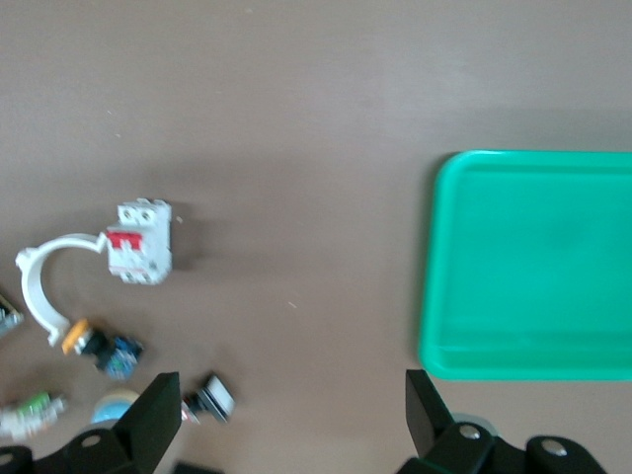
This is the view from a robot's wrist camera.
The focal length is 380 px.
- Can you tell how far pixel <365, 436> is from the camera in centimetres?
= 49.6
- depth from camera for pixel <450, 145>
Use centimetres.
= 40.0
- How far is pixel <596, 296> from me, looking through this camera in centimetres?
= 45.0
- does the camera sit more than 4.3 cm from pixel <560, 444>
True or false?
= true
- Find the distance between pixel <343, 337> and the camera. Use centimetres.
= 45.7
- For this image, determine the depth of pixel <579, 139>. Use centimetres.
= 40.0
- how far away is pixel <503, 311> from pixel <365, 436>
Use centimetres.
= 23.8
